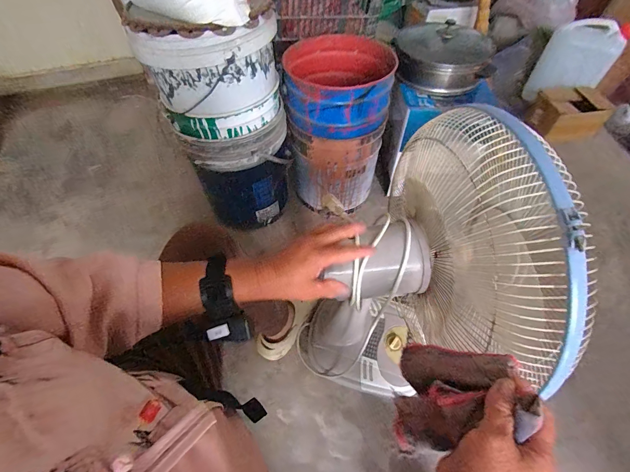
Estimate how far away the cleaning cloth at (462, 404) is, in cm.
31.0
